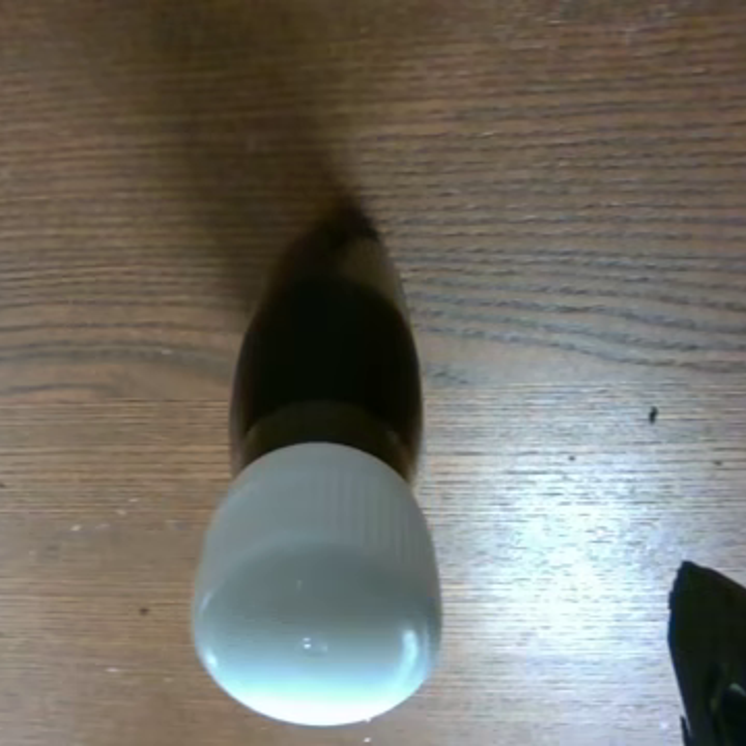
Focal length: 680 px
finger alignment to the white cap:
Right 0.3 centimeters, up 1.9 centimeters.
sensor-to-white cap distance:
7.3 centimeters.
